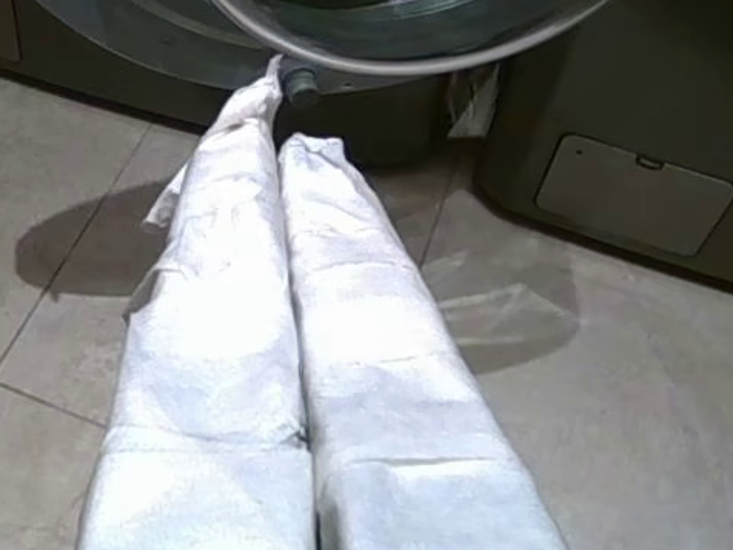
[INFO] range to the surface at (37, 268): 99.6 cm
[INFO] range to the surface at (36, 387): 91.7 cm
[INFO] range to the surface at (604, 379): 102.3 cm
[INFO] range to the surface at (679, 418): 101.0 cm
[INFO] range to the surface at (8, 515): 84.5 cm
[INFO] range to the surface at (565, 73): 94.8 cm
